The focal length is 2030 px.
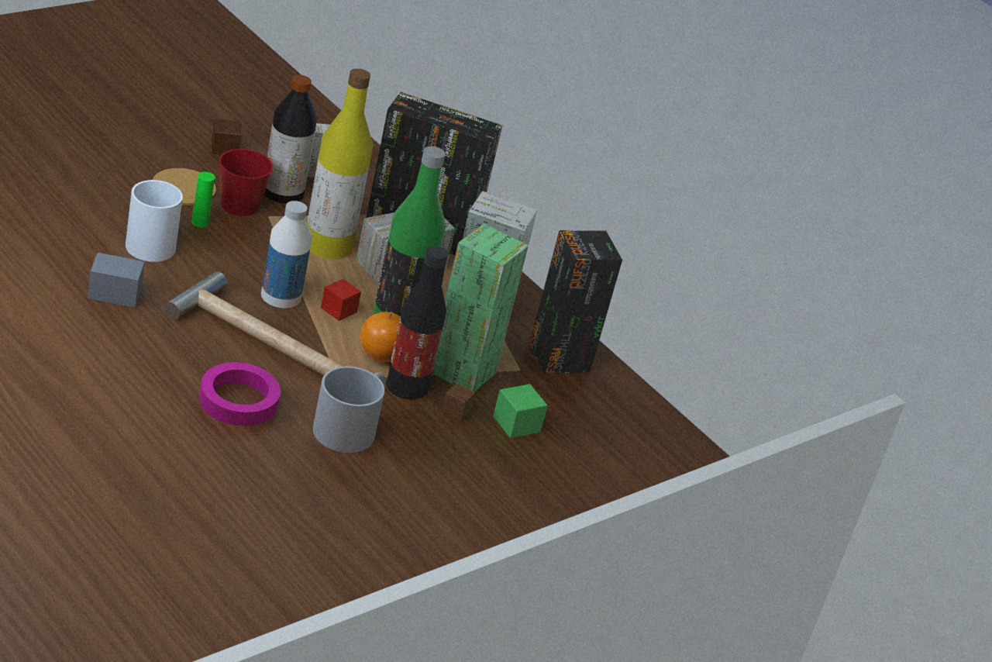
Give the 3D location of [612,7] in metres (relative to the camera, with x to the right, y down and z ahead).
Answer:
(0.328, -0.909, 5.713)

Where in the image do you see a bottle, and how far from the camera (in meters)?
(341, 174), 2.988 meters

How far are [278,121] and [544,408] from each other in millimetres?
651

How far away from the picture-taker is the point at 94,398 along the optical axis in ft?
8.864

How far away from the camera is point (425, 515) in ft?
8.686

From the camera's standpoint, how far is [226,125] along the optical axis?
10.638 feet

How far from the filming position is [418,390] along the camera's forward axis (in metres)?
2.830

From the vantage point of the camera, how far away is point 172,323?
2.867 metres

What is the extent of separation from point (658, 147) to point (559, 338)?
2276 mm

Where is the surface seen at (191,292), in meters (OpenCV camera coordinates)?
(-0.433, -0.055, 2.890)

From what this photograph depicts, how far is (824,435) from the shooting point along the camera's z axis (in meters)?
2.523

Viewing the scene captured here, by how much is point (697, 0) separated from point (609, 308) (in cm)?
167.4

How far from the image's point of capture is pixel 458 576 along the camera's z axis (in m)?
2.179

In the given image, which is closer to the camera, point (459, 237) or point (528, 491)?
point (528, 491)

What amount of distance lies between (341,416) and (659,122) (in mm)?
2698

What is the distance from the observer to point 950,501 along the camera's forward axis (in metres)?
4.177

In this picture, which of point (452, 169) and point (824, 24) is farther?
point (824, 24)

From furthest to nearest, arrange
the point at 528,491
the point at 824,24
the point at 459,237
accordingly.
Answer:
the point at 824,24 > the point at 459,237 > the point at 528,491
